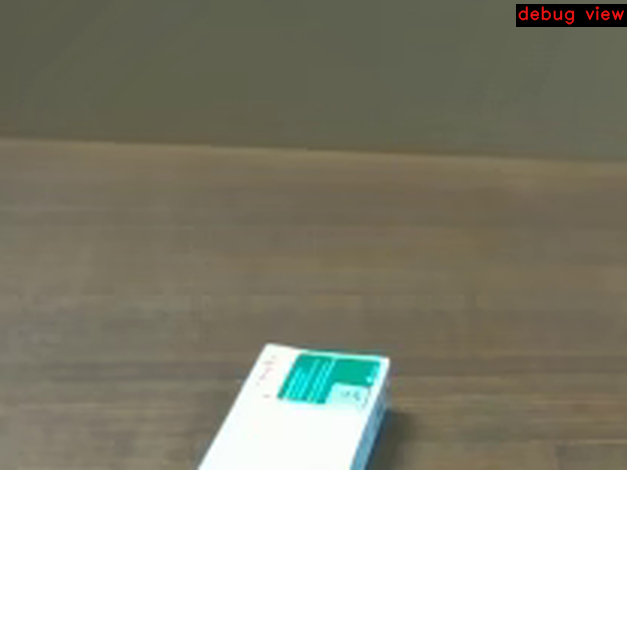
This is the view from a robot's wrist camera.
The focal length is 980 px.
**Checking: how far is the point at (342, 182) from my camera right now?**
58.3 centimeters

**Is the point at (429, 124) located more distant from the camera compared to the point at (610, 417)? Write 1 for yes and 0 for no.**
1

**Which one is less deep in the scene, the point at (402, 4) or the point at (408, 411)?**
The point at (408, 411)

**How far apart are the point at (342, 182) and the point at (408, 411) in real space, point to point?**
21.6 centimeters

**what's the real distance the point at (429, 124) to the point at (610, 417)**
26.9 centimeters

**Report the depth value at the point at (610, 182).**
58.9 centimeters

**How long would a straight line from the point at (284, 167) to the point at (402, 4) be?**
12.0 centimeters

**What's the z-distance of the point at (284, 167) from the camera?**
60.3 centimeters

